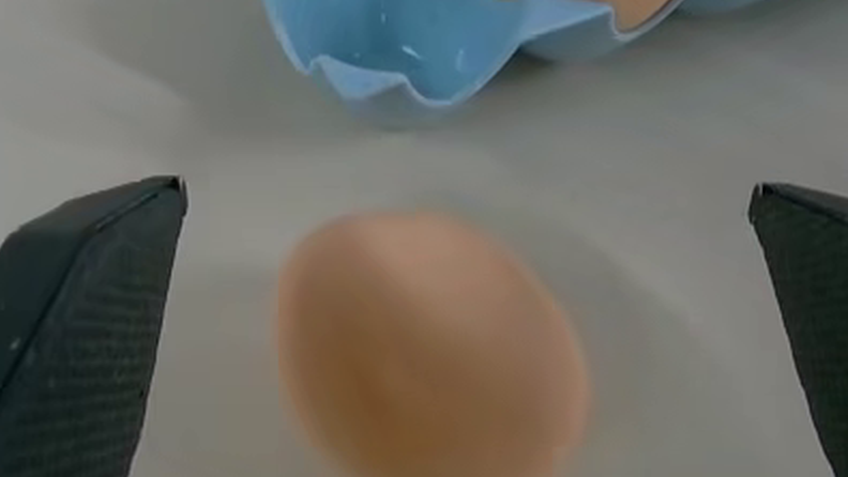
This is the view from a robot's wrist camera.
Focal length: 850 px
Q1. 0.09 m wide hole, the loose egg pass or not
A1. yes

